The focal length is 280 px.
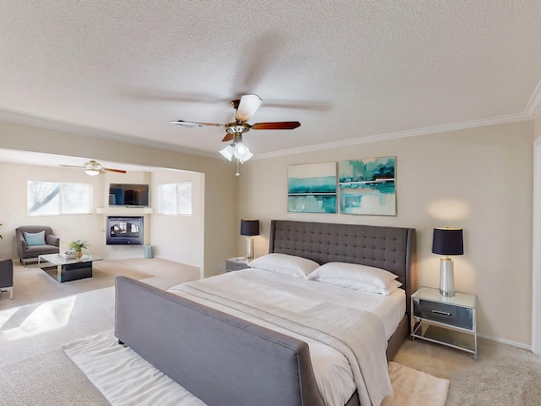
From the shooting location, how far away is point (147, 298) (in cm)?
249

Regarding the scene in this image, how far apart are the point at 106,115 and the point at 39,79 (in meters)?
0.85

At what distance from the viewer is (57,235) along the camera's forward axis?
24.3ft

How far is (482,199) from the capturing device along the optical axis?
321 cm

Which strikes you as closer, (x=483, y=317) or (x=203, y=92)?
(x=203, y=92)

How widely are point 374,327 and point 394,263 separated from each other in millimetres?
1442

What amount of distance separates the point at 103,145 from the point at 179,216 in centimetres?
356

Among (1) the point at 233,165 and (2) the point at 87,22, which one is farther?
(1) the point at 233,165

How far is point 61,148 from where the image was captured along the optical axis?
11.4 feet

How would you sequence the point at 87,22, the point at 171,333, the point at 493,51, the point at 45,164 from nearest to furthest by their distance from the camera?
the point at 87,22 < the point at 493,51 < the point at 171,333 < the point at 45,164

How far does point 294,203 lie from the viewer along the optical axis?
475 cm

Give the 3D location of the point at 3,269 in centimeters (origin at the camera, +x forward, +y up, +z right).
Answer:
(421, -101, -404)

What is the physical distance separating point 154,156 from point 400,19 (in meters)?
3.88

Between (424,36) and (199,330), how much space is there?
2.35 meters

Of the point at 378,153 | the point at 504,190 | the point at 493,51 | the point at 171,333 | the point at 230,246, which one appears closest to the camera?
the point at 493,51

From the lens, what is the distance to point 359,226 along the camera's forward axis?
394 cm

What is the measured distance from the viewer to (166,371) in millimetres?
2258

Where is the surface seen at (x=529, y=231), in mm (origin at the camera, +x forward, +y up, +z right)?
(2982, -299, 2709)

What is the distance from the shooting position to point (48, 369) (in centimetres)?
249

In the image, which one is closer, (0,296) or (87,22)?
(87,22)

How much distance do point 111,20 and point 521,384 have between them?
158 inches

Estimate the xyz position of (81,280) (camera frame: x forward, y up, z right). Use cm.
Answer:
(549, -152, -373)

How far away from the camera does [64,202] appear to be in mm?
7530
